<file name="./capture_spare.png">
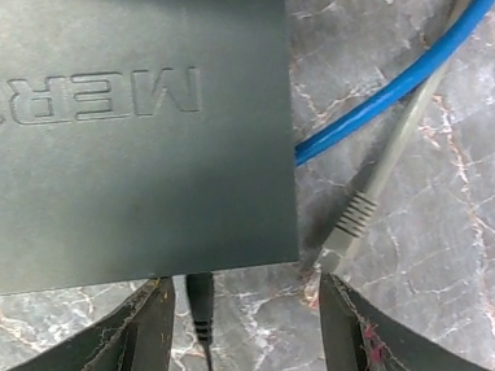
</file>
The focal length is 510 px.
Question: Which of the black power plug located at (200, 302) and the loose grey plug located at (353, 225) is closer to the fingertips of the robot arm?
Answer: The black power plug

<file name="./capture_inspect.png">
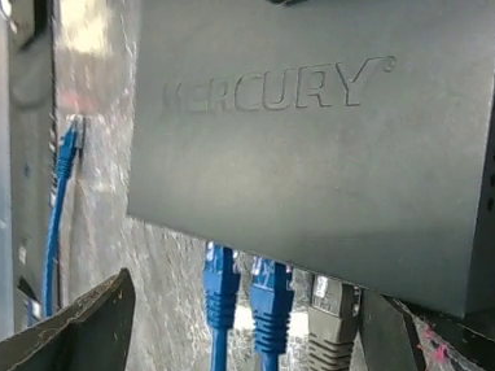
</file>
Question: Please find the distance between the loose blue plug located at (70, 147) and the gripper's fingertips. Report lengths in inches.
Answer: 9.1 in

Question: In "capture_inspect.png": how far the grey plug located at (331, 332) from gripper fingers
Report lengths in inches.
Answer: 1.1 in

